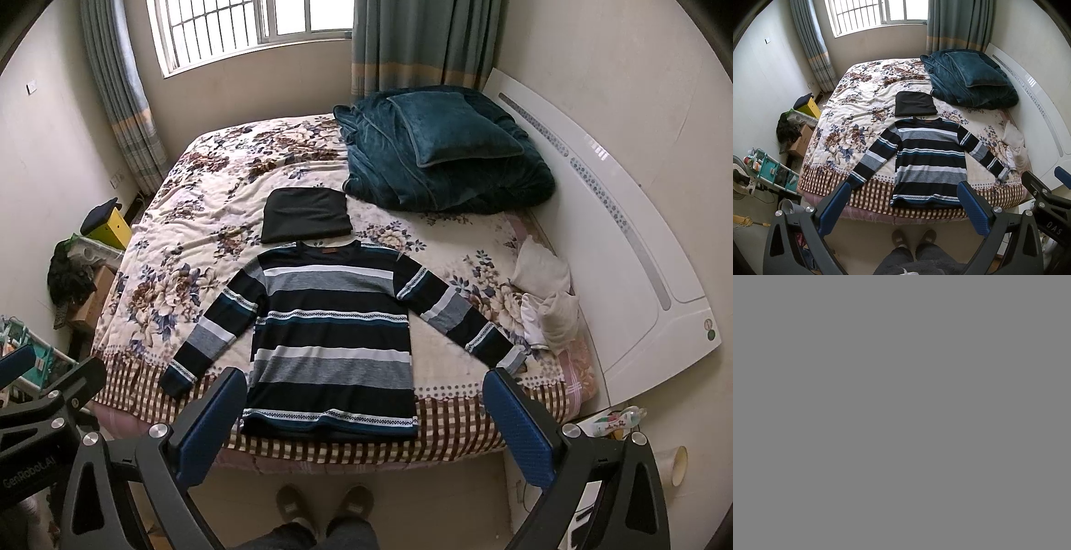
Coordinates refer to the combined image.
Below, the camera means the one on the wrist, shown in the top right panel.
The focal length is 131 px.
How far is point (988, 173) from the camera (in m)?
0.666
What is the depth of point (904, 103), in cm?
94.2
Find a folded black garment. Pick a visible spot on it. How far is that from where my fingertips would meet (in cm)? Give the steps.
Where the fingertips would meet: pixel (902, 177), depth ≈ 13.1 cm
Folded black garment: pixel (914, 104), depth ≈ 93.9 cm
Ahead = object depth - fingertip depth = 93.9 - 13.1 = 80.8 cm
Right of the fingertips ≈ 9.0 cm
Down from the fingertips ≈ -32.4 cm
Total distance = √(ahead² + right² + down²) = √(80.8² + 9.0² + (-32.4)²) = 87.5 cm
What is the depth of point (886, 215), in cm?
59.2
